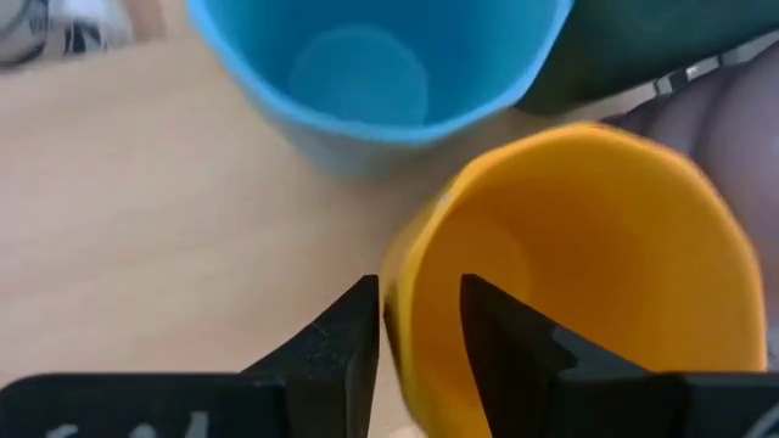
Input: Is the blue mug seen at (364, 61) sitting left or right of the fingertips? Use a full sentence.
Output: The lateral correction needed for the blue mug seen at (364, 61) is to the left.
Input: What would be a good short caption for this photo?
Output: Gripper closing in on a cup's rim
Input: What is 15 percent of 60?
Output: 9
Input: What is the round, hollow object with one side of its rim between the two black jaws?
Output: A yellow-orange cup
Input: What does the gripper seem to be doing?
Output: It seems to be grasping or releasing a cup by its rim.
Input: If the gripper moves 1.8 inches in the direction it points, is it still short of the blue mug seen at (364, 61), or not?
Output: Yes.
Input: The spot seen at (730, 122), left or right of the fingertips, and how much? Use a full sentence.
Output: The TCP must translate sideways to align with the spot seen at (730, 122), by 3.0 inches to the right.
